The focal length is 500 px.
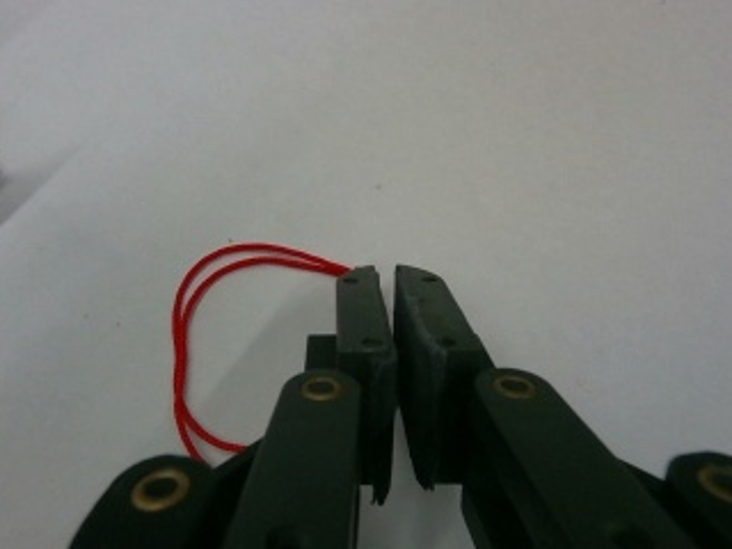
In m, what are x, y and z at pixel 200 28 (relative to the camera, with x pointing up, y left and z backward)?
(0.077, 0.052, -0.152)

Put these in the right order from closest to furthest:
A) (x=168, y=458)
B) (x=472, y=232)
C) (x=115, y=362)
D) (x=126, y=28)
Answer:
(x=168, y=458) → (x=115, y=362) → (x=472, y=232) → (x=126, y=28)

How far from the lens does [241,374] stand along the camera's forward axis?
0.11m

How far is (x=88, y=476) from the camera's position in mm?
99

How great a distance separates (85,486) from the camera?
0.10m

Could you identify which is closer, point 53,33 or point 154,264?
point 154,264

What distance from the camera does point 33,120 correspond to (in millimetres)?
133

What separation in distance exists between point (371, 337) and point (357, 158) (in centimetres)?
6.9

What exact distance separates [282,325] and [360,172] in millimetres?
47

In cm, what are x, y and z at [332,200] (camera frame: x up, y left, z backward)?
(1.9, 0.9, -12.9)

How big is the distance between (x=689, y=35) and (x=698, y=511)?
0.549ft

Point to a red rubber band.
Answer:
(181, 344)

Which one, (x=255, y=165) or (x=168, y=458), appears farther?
(x=255, y=165)

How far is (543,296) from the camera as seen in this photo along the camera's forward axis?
0.12m

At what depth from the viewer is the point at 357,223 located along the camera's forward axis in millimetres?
127

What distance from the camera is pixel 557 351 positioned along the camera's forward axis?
4.60 inches

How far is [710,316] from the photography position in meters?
0.12

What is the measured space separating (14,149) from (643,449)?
0.17m
